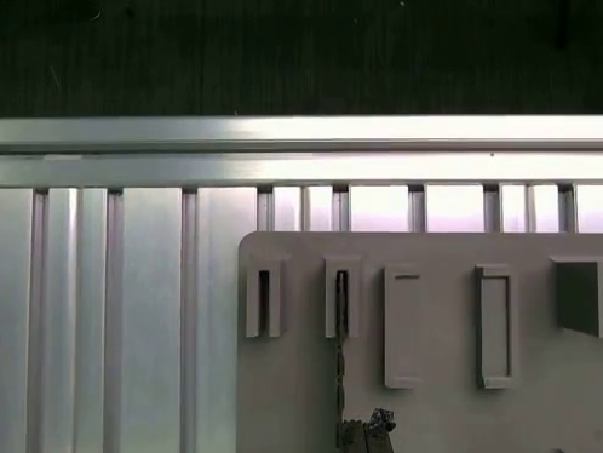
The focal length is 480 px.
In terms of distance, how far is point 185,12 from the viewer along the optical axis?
112.0cm

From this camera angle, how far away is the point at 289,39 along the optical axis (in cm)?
110.1

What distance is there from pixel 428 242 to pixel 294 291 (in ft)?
0.23

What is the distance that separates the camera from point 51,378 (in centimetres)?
25.2

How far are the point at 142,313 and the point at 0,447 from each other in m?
0.10

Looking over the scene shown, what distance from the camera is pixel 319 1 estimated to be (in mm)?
1108

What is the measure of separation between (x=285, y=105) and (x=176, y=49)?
283mm

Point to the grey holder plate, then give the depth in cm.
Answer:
(526, 424), 23.0 cm

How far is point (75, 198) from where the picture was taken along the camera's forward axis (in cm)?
25.8

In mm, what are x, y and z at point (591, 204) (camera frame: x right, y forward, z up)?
(153, 243, 12)

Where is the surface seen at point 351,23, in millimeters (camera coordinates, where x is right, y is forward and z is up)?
(116, 1099, 464)

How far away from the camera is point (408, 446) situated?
0.762 ft

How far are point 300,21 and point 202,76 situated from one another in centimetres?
25.7

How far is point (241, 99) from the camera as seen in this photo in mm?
1095

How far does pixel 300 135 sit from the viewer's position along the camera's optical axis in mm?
253

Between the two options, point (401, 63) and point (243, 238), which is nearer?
point (243, 238)

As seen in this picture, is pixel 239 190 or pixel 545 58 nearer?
pixel 239 190
